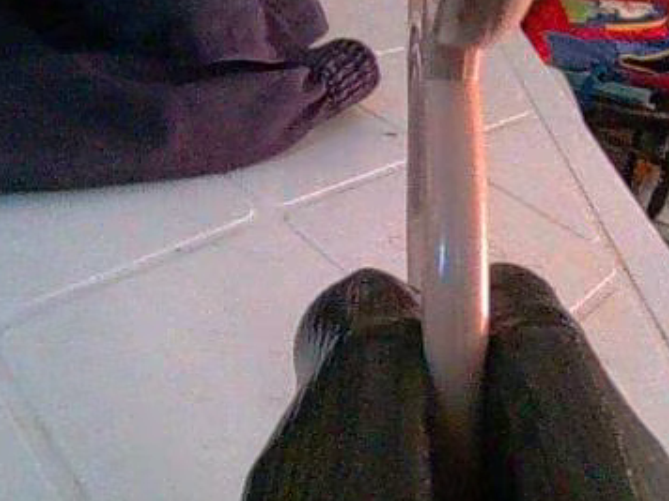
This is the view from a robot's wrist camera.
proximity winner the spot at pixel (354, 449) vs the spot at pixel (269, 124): The spot at pixel (354, 449).
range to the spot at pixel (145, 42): 294 millimetres.
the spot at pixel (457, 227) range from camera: 78 millimetres.
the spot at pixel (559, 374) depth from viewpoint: 67 millimetres.
